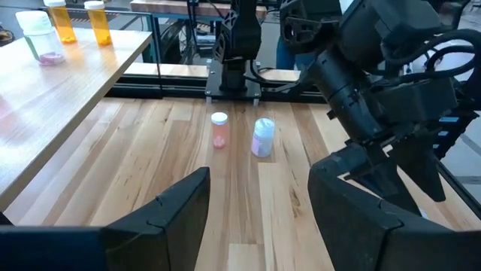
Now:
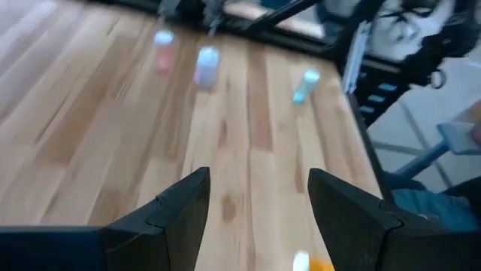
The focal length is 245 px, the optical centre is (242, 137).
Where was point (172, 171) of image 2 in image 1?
[254, 255]
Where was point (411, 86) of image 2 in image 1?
[477, 113]
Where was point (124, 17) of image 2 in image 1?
[176, 104]
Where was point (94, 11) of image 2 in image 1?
[150, 105]
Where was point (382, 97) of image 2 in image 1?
[445, 131]
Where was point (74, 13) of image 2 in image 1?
[135, 110]
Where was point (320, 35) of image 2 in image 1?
hidden
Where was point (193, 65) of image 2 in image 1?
[246, 136]
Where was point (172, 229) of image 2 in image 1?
on the gripper
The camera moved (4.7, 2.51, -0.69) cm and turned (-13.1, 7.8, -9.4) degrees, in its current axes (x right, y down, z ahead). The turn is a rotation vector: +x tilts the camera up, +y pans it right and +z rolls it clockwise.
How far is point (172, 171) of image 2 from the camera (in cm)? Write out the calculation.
In image 1: (254, 255)
Lens distortion: small
Corrected for the turn = (254, 255) rotated by (13.1, -7.8, 9.4) degrees = (207, 190)
Parallax in x = 207 - 172 = 35 px
Pixels from centre = 207 - 242 = -35 px
Depth = (focal length · move right - pixels from centre · move ahead) / parallax = (245 · 4.7 - (-35) · (-0.69)) / 35 = (1151.5 - 24.15) / 35 = 1127.35 / 35 = 32.2 cm
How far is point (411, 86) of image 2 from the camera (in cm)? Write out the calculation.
In image 1: (477, 113)
Lens distortion: small
Corrected for the turn = (477, 113) rotated by (13.1, -7.8, 9.4) degrees = (431, 94)
Parallax in x = 431 - 411 = 20 px
Pixels from centre = 431 - 242 = 189 px
Depth = (focal length · move right - pixels from centre · move ahead) / parallax = (245 · 4.7 - 189 · (-0.69)) / 20 = (1151.5 - (-130.41)) / 20 = 1281.91 / 20 = 64.1 cm
